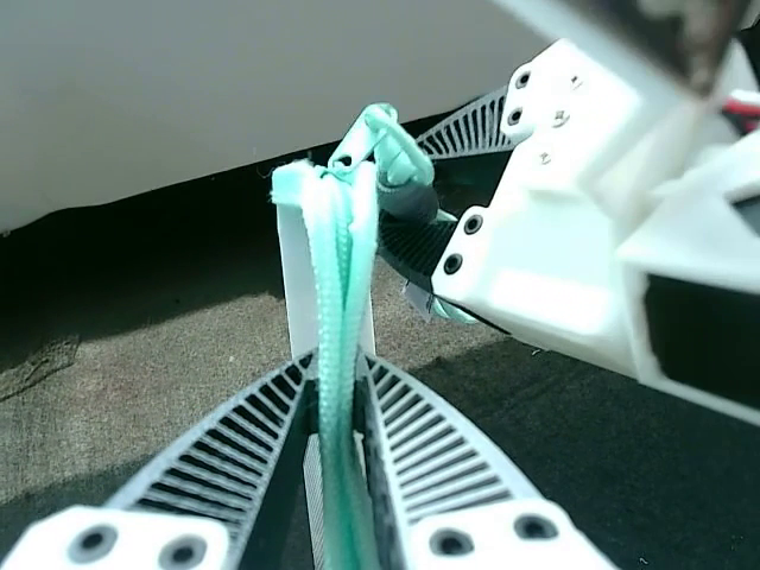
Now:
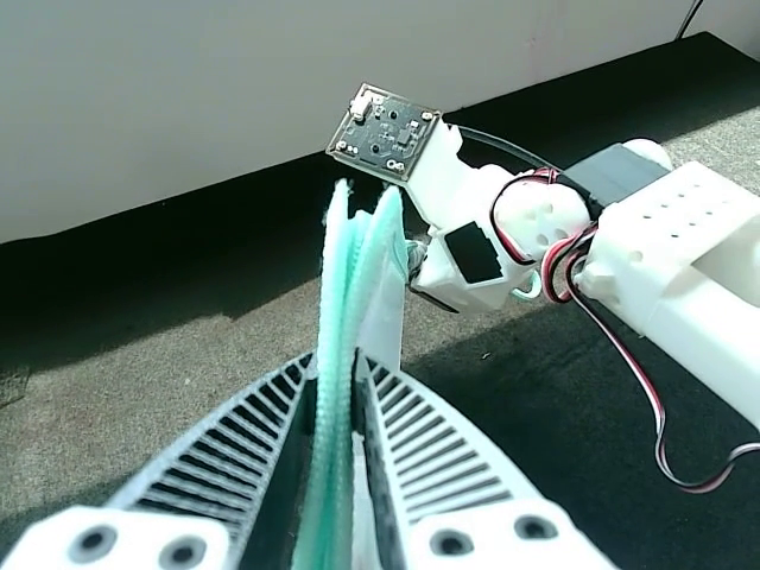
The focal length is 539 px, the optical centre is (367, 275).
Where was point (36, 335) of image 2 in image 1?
[86, 303]
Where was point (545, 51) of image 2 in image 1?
out of view
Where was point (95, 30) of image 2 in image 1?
out of view
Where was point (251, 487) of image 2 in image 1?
on the gripper
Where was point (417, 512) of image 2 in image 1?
on the gripper
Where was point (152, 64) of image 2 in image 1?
out of view
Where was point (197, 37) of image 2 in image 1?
out of view
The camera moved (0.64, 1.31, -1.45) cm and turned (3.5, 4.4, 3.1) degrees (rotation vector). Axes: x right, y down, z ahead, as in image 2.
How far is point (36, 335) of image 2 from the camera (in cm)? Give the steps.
Match in image 1: (86, 303)
Lens distortion: small
Corrected for the turn = (86, 303) rotated by (-3.5, -4.4, -3.1) degrees = (32, 355)
Disparity in y = 355 - 335 = 20 px
Pixels from centre = 355 - 275 = 80 px
Depth = (focal length * move down - pixels from centre * move ahead) / disparity = (539 * 1.31 - 80 * (-1.45)) / 20 = (706.09 - (-116)) / 20 = 822.09 / 20 = 41.1 cm
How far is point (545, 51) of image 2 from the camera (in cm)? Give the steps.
Match in image 1: out of view, so can't triangulate
Depth: about 53.5 cm
